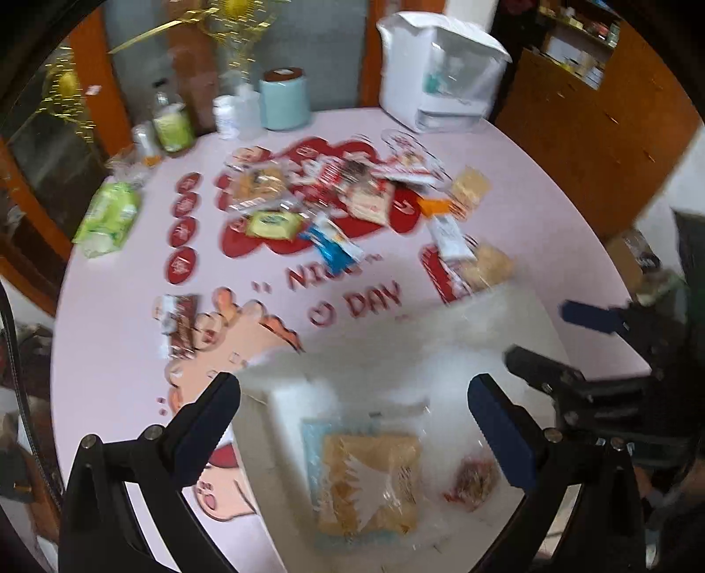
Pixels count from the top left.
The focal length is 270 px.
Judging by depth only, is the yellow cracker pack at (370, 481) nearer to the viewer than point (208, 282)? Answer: Yes
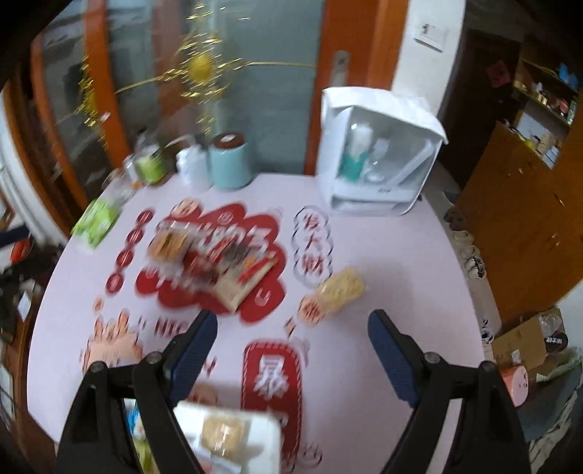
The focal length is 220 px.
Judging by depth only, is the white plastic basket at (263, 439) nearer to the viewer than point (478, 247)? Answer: Yes
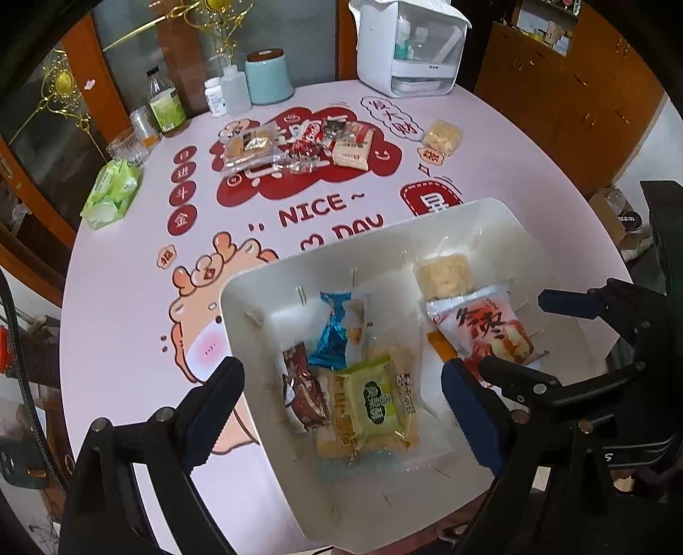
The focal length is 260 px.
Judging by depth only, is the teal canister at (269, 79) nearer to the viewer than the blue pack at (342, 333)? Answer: No
